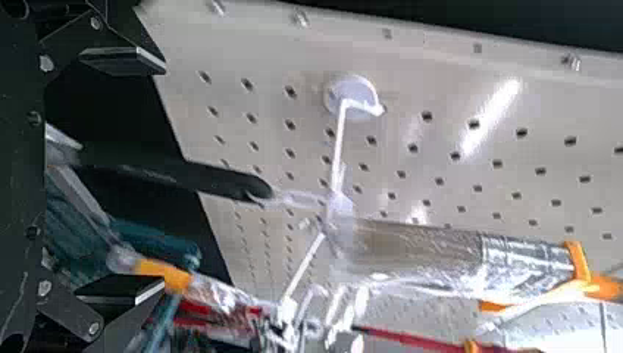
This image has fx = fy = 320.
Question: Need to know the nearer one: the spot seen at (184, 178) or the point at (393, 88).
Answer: spot seen at (184, 178)

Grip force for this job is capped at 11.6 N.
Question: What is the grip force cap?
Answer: 11.6 N

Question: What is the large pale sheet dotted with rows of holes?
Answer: It is a perforated panel, like a pegboard.

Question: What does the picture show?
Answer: A gripper's view of a pale perforated panel with a white hook, a shiny plastic-wrapped item with orange ends, and a jumble of teal and red things at the lower left.

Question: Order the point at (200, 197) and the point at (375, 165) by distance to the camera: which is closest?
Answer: point at (375, 165)

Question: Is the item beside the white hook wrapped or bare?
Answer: It looks wrapped in shiny clear plastic.

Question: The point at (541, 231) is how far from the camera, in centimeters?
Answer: 26.4

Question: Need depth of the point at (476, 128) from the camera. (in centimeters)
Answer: 19.7

